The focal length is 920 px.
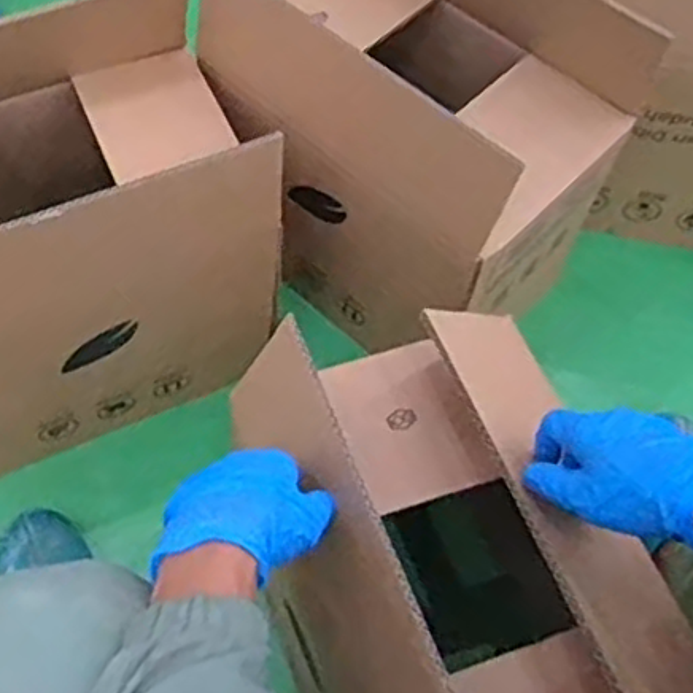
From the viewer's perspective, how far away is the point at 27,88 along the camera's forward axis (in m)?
0.853

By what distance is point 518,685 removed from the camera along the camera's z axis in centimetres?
66.4

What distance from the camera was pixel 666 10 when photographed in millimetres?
924

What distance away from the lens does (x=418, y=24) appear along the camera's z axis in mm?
995

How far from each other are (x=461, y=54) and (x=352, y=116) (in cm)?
25.3

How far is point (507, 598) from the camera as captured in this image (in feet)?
3.310

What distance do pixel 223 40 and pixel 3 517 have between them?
1.807 feet

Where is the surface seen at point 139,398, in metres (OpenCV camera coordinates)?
(-0.227, 0.054, 0.986)

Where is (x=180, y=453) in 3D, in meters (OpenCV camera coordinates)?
(-0.183, 0.114, 1.001)

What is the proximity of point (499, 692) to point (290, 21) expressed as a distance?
549mm

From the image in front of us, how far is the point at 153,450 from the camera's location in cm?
100.7

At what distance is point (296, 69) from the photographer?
31.99 inches

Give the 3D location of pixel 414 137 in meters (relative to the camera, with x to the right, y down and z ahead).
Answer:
(0.056, -0.180, 0.781)

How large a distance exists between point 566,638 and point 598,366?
0.538 metres

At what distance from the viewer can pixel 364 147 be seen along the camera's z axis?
827 mm

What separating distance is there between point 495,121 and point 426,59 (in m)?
0.173

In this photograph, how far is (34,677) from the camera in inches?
17.06

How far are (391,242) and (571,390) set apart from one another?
0.370 metres
